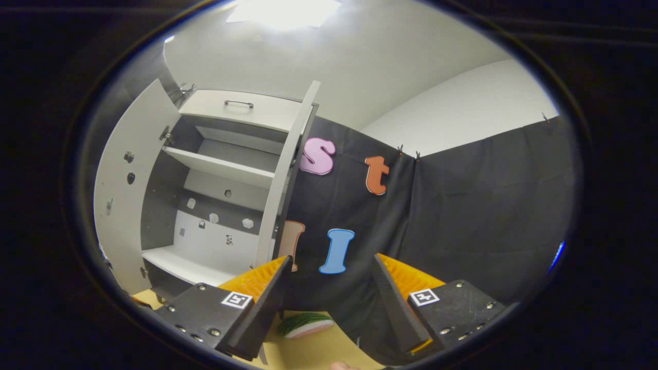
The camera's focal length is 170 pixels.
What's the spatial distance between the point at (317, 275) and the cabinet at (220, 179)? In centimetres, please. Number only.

74.2

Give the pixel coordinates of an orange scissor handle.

Not in the image

